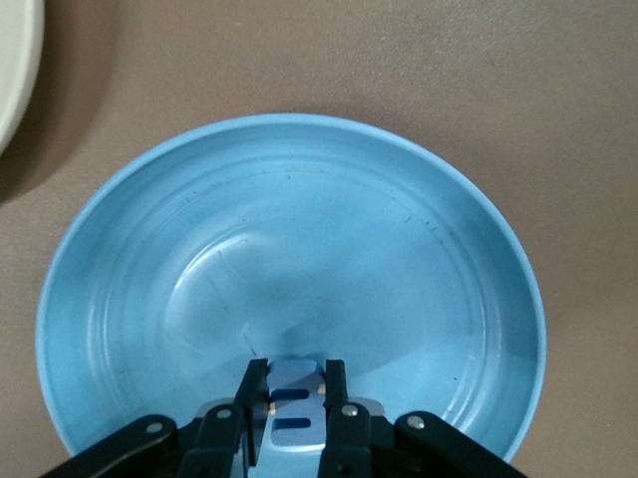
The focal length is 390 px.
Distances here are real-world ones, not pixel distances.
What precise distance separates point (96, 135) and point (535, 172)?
0.593 feet

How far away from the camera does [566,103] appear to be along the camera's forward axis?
152 millimetres

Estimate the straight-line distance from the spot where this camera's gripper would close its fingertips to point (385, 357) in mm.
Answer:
41

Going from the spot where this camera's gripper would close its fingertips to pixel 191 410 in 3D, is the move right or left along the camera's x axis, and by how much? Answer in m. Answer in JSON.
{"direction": "left", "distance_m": 0.049}

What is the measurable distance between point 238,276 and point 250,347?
0.033m

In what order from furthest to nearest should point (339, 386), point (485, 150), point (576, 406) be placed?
point (576, 406)
point (485, 150)
point (339, 386)

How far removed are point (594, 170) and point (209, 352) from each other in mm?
182

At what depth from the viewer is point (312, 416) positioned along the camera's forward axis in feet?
0.513

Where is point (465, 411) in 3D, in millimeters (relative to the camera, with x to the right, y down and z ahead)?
(64, 76, 171)

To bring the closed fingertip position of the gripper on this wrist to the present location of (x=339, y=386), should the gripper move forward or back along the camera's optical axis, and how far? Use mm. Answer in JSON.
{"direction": "back", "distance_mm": 30}

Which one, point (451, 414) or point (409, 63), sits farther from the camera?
point (451, 414)

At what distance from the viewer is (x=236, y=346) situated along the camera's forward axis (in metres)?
0.171

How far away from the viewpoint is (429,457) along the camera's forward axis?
9.6 centimetres

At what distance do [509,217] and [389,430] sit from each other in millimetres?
103

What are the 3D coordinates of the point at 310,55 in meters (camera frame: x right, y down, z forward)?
(-0.004, -0.071, 0.148)

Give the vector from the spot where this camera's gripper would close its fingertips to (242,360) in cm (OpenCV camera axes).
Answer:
(-2.4, -0.6, 0.9)

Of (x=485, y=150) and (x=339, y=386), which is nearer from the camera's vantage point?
(x=339, y=386)

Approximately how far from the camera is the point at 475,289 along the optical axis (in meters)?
0.161

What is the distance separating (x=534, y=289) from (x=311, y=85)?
11.5 cm

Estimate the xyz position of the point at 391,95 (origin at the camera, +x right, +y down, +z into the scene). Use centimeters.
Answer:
(2.8, -5.7, 15.1)

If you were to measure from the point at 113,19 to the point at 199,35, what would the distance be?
0.107ft

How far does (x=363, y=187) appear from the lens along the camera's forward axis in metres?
0.152

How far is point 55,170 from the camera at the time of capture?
158mm

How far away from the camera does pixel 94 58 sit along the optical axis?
14.7 cm

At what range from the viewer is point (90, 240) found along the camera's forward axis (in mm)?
144

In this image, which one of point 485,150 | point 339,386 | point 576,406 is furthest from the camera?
point 576,406
